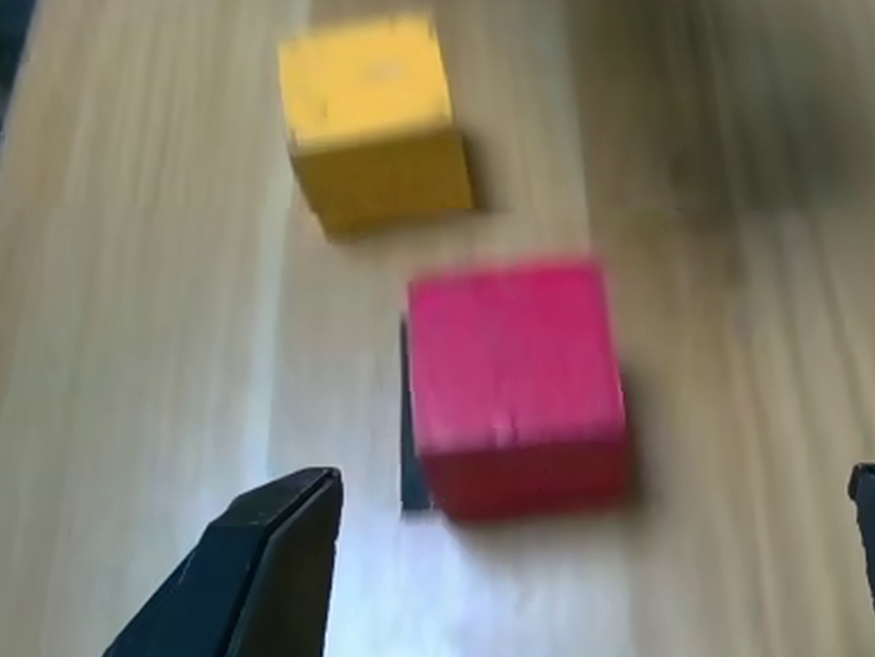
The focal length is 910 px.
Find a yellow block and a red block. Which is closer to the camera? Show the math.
Yellow block: at (374, 138), depth ≈ 21.1 cm
Red block: at (511, 360), depth ≈ 17.2 cm
Comparison: 17.2 < 21.1
Answer: red block
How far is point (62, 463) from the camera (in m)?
0.21
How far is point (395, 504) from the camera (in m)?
0.20
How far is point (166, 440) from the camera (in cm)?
21.5
